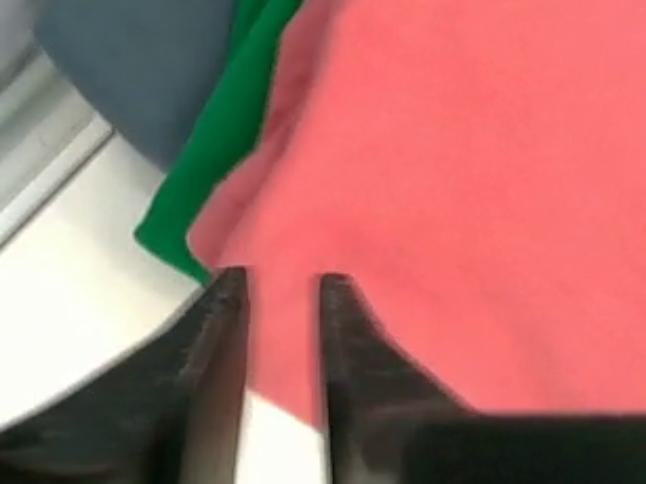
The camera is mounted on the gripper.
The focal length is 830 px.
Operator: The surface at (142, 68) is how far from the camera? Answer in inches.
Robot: Roughly 10.2 in from the viewpoint.
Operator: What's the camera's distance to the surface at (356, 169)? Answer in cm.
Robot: Estimated at 21.5 cm.
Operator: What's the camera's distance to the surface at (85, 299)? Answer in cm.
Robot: Maybe 28.3 cm.
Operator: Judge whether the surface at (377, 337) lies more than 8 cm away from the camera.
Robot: yes
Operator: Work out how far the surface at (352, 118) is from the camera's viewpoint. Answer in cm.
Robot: 21.4 cm.
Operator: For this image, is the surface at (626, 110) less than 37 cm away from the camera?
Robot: yes
